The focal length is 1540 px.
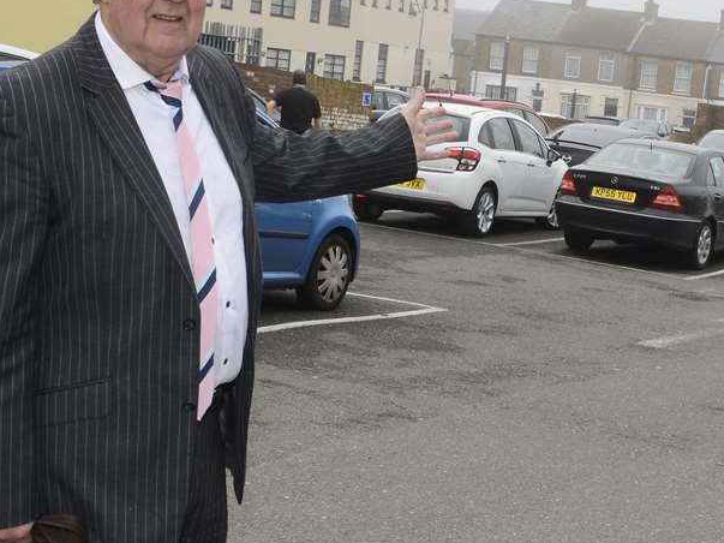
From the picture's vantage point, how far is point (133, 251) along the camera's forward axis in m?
2.98

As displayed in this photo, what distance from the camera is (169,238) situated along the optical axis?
118 inches

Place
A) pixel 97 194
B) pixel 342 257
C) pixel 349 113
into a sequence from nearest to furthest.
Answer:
pixel 97 194 < pixel 342 257 < pixel 349 113

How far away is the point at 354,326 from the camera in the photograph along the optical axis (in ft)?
38.5

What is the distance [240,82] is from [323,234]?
28.6 feet

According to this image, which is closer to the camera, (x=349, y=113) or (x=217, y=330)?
(x=217, y=330)

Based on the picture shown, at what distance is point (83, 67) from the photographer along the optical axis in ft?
9.93

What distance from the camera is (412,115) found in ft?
11.5

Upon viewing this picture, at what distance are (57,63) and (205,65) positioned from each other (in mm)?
372

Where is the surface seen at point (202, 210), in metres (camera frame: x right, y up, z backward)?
(-0.31, 0.12, -3.11)

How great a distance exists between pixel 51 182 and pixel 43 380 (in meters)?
0.38

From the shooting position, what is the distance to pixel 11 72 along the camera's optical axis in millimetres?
3012

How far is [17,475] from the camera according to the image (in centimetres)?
294

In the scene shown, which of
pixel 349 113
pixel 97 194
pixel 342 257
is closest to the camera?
pixel 97 194

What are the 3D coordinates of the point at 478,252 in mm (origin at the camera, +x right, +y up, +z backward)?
(1361, 216, -17943)

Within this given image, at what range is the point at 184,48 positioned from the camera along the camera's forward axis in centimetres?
309

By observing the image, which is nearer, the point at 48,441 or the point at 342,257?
the point at 48,441

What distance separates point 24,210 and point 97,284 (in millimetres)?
195

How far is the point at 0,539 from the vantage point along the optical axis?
2951mm

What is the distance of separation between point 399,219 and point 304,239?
901cm

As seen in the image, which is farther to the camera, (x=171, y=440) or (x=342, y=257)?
(x=342, y=257)

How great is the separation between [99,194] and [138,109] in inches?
8.2

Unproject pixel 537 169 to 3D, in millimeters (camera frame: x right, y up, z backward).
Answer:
(2372, 1373, -20759)
